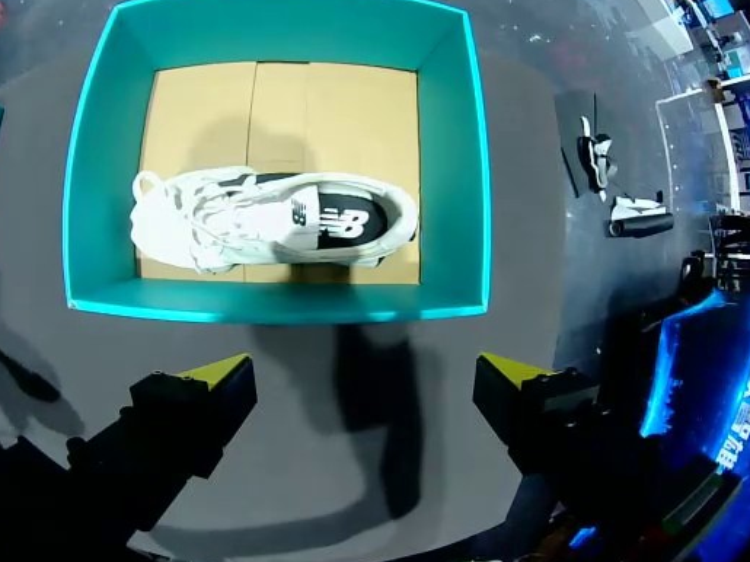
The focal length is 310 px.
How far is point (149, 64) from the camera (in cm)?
26.7
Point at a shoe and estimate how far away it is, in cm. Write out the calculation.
Pixel: (214, 220)
Opposite edges: (274, 175), (274, 262)
Apparent size = 262 − 175 = 87 px
Physical size ≈ 7.3 cm
Distance = focal length × physical size ÷ apparent size = 310 × 7.3 ÷ 87 = 26.0 cm
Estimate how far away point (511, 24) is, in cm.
132.4
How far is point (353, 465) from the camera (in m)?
0.374
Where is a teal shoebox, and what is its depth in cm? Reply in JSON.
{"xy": [243, 22], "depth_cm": 24.2}
